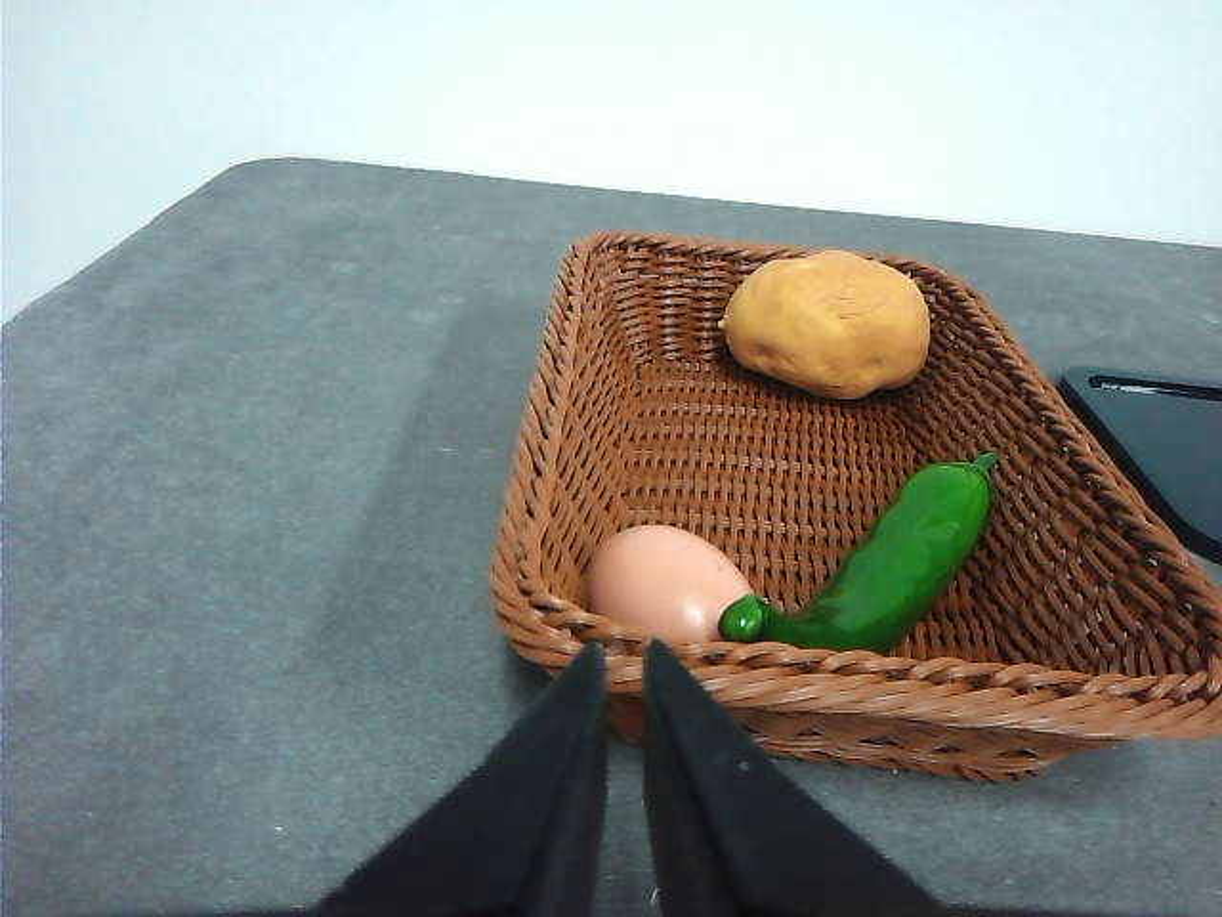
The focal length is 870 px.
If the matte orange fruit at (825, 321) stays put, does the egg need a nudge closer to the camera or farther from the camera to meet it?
farther
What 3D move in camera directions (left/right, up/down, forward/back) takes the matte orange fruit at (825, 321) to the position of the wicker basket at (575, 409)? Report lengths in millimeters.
left 105 mm, down 43 mm, back 73 mm
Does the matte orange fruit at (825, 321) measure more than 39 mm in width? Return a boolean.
true
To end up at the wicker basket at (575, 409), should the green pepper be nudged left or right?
left
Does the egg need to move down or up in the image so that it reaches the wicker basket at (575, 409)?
up
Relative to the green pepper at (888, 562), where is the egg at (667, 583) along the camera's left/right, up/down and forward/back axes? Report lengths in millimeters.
left 73 mm, down 2 mm, back 36 mm
